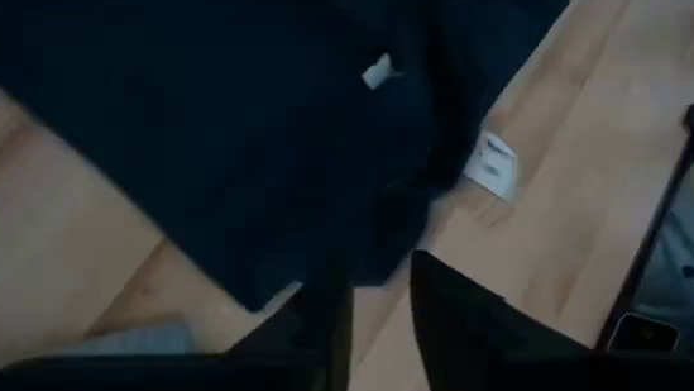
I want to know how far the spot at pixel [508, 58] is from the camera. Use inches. The depth is 12.0 in.
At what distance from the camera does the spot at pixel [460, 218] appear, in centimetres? Approximately 28.8 cm.
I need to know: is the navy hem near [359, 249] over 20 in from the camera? No
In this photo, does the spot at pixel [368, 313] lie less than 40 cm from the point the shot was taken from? Yes
